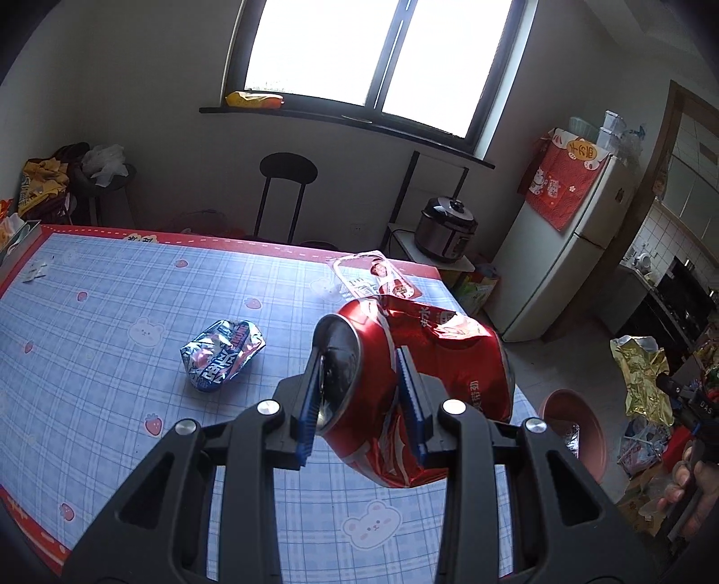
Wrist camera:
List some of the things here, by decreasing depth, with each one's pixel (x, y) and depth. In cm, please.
- white refrigerator: [540, 267], 138.0 cm
- electric pressure cooker: [443, 232], 122.3 cm
- red cloth cover: [570, 165], 110.3 cm
- black chair: [295, 167], 102.4 cm
- yellow plastic package: [246, 99], 89.9 cm
- crumpled blue foil wrapper: [211, 360], 31.4 cm

